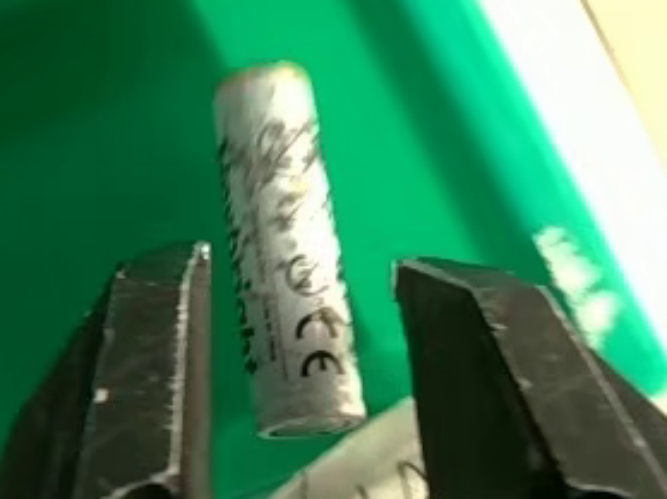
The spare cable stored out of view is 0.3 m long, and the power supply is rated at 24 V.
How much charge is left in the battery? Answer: Can't tell from the photo.
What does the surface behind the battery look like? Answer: It is a smooth, bright green surface.
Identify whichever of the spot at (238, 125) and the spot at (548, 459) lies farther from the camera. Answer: the spot at (238, 125)
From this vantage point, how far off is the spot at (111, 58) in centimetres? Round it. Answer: 20 cm
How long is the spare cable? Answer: The spare cable is 0.3 m long.
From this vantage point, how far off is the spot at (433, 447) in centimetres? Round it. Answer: 11 cm
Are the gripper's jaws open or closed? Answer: They are open.
